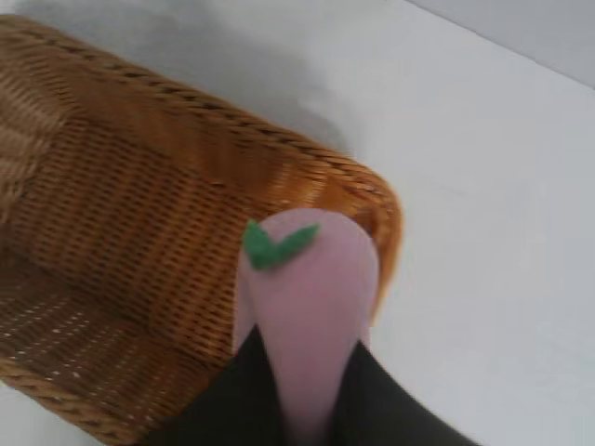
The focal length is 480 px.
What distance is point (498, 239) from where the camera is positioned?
26.9 centimetres

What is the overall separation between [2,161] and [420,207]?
23.8cm

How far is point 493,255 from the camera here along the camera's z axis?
0.887 feet

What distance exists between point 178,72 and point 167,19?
3.4 centimetres

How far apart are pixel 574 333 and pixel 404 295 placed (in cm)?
9.2

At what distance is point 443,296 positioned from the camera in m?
0.27

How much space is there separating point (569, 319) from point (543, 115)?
11.5 cm

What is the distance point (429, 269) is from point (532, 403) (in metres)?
0.09

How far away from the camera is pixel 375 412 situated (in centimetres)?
7.3

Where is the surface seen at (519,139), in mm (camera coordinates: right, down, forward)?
(126, -42, 276)

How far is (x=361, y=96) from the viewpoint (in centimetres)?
28.1

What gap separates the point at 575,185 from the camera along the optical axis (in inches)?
10.70

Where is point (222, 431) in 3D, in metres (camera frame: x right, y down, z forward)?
(-0.011, 0.030, 0.066)

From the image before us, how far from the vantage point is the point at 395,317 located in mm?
268

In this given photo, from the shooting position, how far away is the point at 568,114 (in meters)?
0.28

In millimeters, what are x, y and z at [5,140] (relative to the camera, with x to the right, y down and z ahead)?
(-164, -40, 268)

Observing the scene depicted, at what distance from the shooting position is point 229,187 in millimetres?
277

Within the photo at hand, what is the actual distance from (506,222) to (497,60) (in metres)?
0.10
